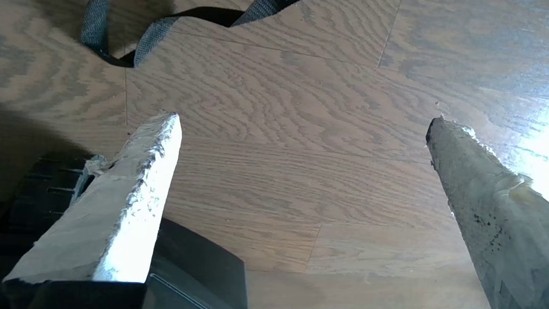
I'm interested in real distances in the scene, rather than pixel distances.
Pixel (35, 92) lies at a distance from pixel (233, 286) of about 33.5 centimeters.
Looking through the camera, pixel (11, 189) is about 44.6 centimeters away.
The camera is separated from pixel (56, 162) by 36.2 centimeters.
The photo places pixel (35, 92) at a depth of 38.1 centimeters.
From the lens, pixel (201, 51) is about 37.5 centimeters away.
